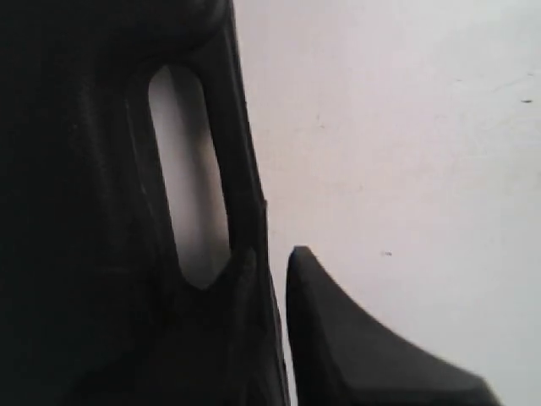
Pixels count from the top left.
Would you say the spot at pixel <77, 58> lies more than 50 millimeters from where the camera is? yes
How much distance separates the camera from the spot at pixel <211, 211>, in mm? 184
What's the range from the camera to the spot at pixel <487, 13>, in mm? 169
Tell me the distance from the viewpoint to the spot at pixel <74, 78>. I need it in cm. 11.5
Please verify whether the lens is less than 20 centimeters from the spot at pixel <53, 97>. yes
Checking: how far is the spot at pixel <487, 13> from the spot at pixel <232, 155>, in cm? 12.5
